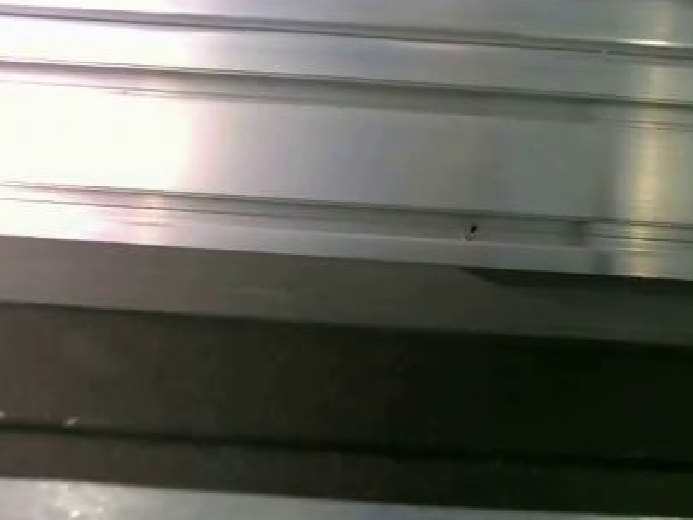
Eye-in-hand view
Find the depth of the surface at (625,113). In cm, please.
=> 21.7
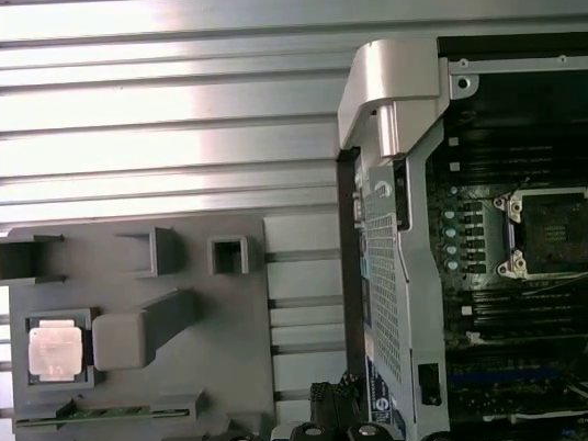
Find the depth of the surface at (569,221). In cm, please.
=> 35.4
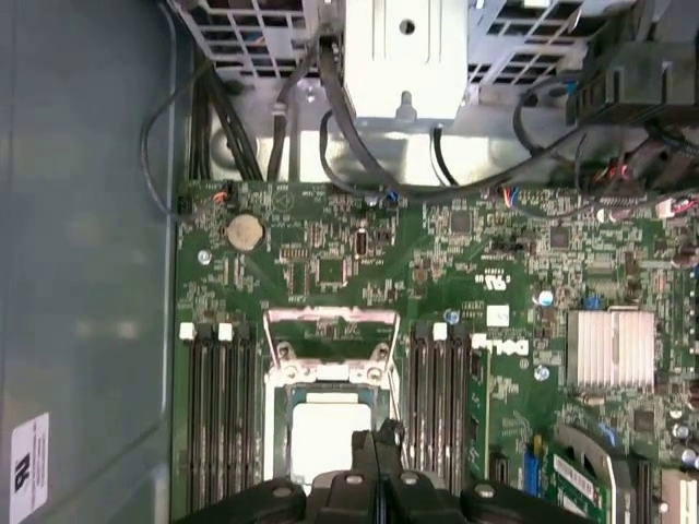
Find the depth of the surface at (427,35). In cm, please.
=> 16.9
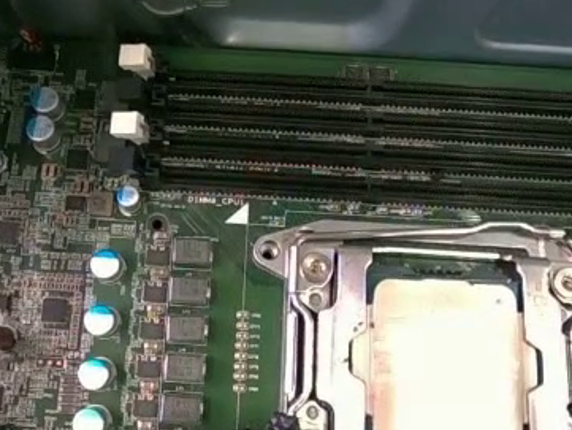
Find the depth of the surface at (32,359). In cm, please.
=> 16.6
